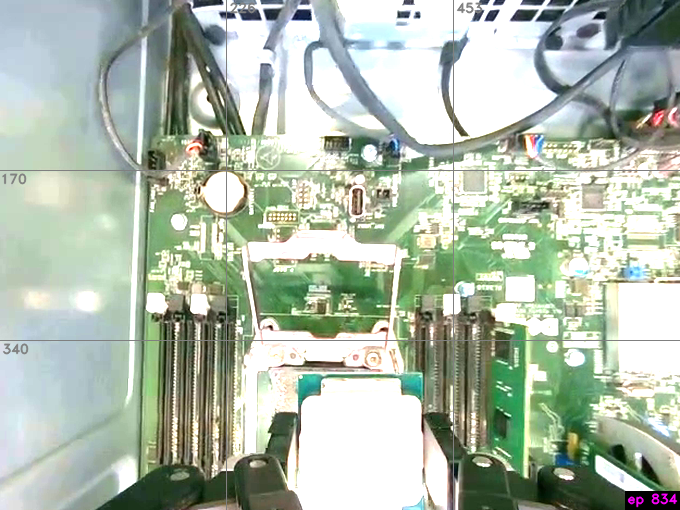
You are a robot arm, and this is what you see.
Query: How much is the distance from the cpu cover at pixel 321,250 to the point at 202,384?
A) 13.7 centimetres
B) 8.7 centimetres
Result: B
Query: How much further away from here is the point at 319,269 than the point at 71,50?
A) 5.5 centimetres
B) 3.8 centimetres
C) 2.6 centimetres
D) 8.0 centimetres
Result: A
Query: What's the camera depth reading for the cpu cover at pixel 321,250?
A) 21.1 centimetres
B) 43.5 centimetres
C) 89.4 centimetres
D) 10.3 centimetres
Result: A
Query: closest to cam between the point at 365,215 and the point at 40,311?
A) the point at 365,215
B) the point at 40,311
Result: B
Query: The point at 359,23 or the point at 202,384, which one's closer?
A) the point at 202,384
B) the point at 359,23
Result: B
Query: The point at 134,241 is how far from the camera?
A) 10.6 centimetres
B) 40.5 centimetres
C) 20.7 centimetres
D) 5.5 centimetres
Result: C
